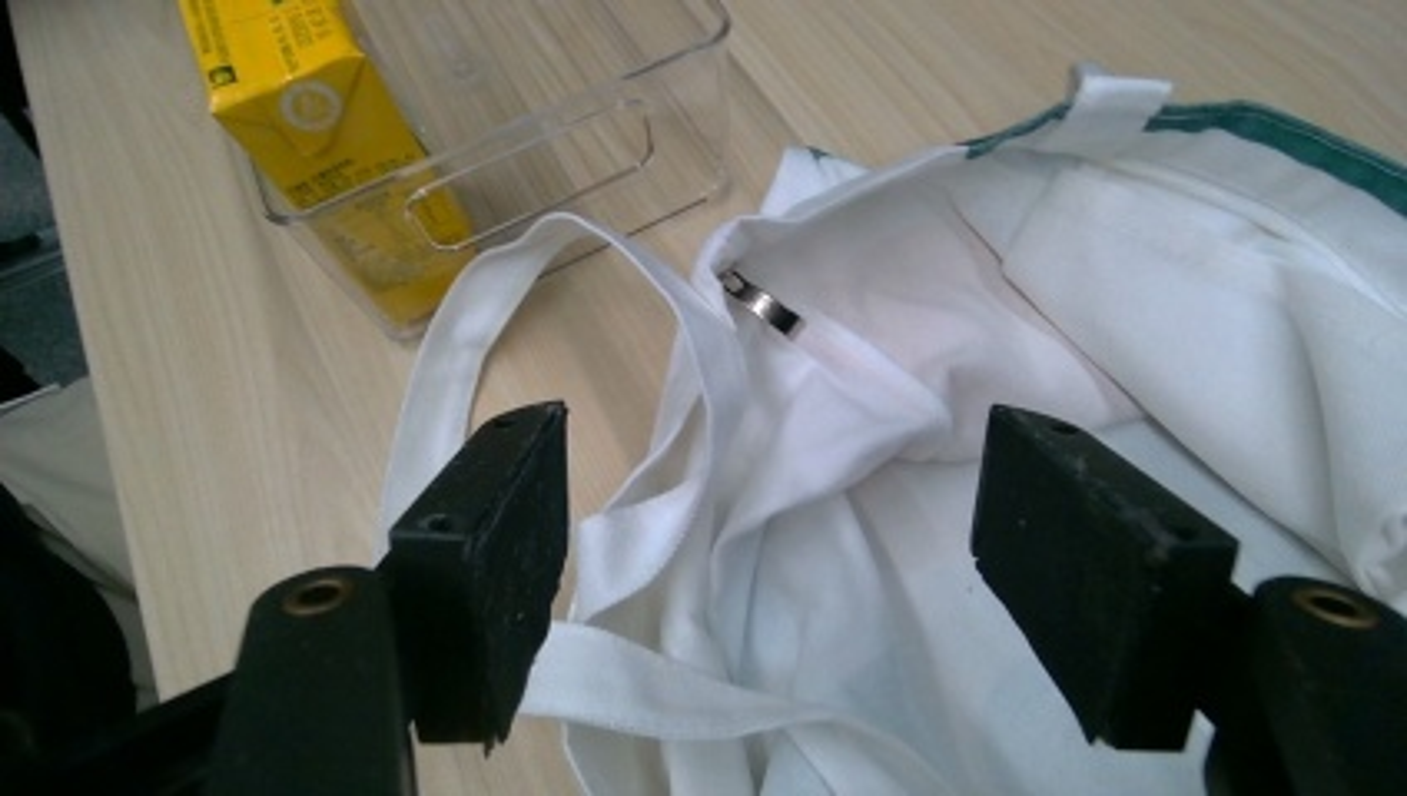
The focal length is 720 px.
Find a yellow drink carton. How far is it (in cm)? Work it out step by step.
Pixel: (306, 107)
Edge pixels: (267, 181), (393, 106)
Size in the image = sqrt((393 - 267)^2 + (181 - 106)^2) = 147 px
Real size ≈ 4.0 cm
Depth = focal length * real size / size in the image = 720 * 4.0 / 147 = 19.6 cm
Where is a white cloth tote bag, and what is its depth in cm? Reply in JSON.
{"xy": [1119, 270], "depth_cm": 22.8}
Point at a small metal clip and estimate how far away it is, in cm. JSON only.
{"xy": [744, 290], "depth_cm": 24.3}
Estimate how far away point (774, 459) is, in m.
0.213
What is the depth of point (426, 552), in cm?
6.7
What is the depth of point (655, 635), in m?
0.197
